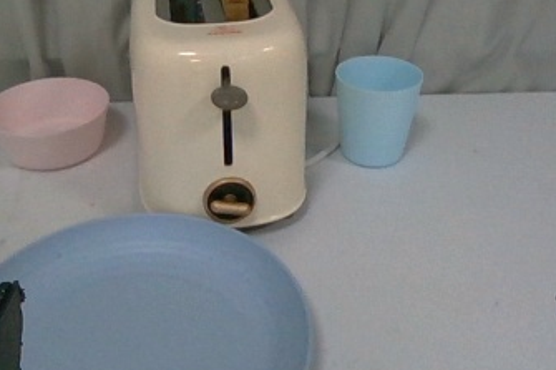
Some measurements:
Query: How far do the arm's fingertips sit from the blue plate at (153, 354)?
Result: Distance is 35.2 centimetres.
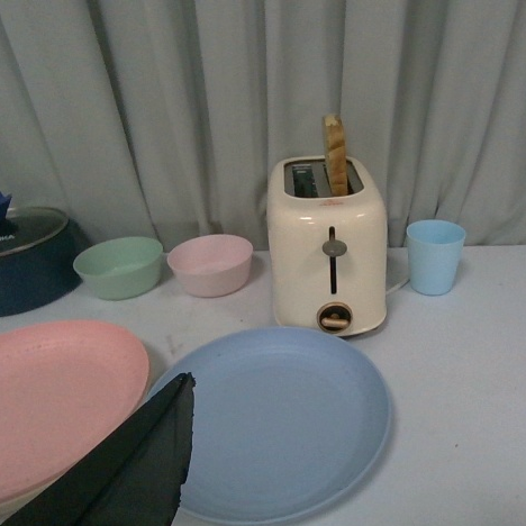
Query: How far do the arm's fingertips sit from the light blue plate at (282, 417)?
Result: Distance is 35.6 centimetres.
